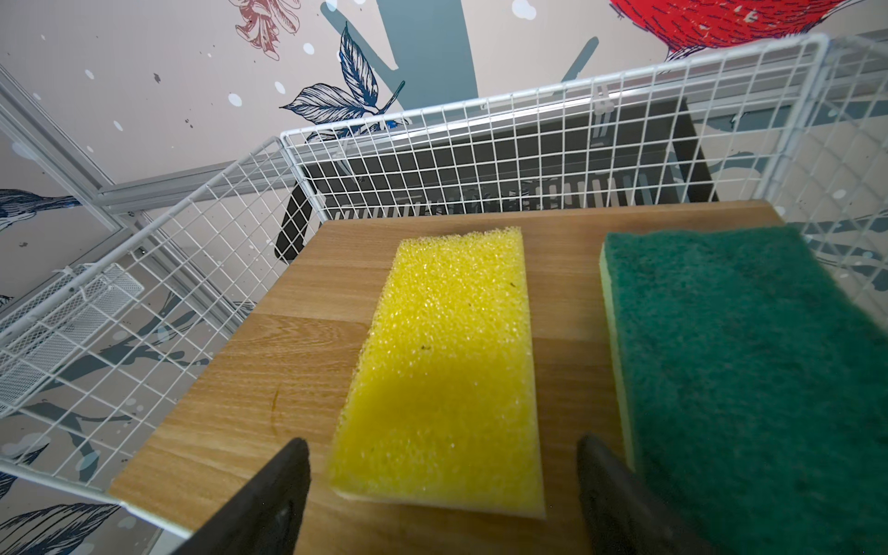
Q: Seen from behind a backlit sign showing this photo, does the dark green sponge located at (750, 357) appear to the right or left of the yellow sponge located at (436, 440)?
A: Left
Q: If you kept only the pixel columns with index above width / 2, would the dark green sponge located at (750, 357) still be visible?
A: Yes
